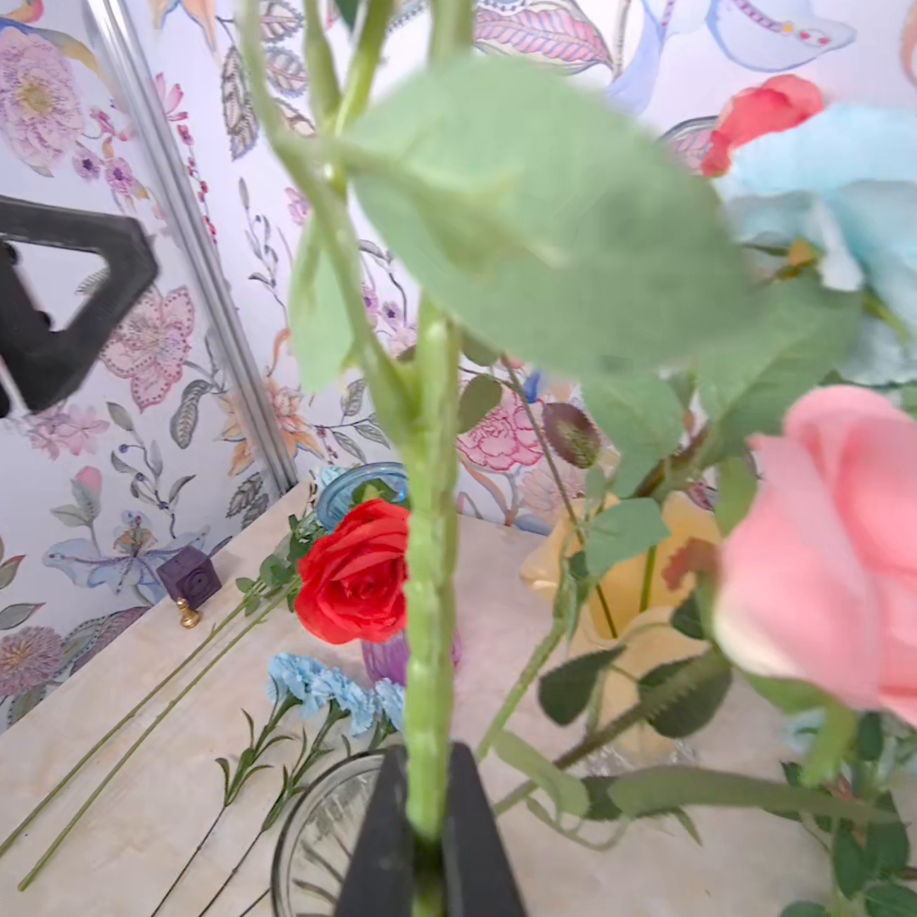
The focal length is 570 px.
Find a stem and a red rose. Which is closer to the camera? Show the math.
Stem: pixel (100, 740), depth ≈ 65.7 cm
Red rose: pixel (355, 571), depth ≈ 29.7 cm
Comparison: 29.7 < 65.7
Answer: red rose
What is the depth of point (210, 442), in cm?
94.3
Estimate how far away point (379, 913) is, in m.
0.065
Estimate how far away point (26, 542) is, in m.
0.742
